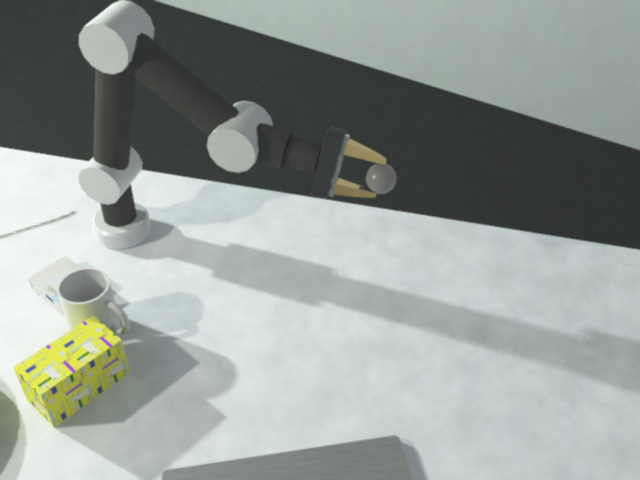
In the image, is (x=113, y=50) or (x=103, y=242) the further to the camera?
(x=103, y=242)

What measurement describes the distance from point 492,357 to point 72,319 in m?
0.61

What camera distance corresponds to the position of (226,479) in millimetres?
854

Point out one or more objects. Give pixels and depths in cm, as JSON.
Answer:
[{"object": "box", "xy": [72, 370], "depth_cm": 89.5}, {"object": "mug", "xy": [87, 290], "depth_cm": 103.5}]

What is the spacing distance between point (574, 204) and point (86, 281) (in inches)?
79.58

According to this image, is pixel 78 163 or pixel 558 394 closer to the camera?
pixel 558 394

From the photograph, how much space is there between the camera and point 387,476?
864mm

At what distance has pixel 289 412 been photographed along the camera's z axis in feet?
3.10

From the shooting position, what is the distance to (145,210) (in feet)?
3.94

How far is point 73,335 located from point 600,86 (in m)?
2.48

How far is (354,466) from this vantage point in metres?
0.87

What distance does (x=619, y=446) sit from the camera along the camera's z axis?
0.92m

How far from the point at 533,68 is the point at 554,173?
49.3 cm

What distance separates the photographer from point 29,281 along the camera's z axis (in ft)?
3.55

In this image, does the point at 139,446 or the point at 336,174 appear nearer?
the point at 139,446

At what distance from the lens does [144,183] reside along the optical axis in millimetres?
1313

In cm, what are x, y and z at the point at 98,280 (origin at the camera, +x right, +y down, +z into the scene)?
(-32.7, 6.0, 102.1)

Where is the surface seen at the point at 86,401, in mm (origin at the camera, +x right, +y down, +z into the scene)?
(-316, 219, 939)
